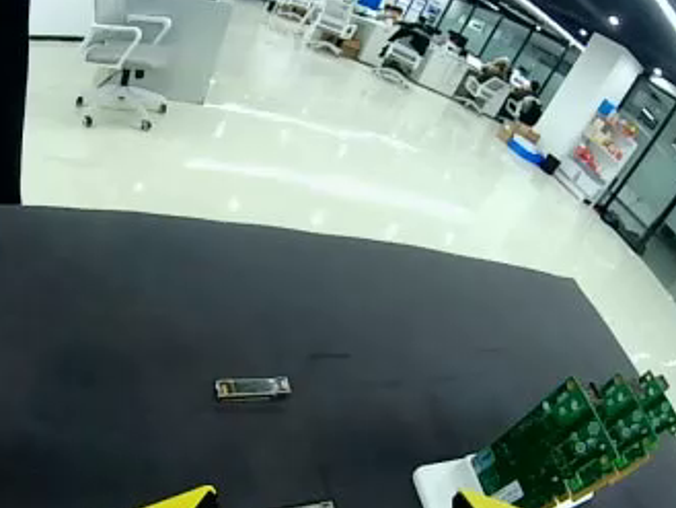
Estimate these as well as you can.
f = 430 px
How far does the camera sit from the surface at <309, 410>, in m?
0.32
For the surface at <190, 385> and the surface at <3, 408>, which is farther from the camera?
surface at <190, 385>
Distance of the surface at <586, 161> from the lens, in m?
5.40
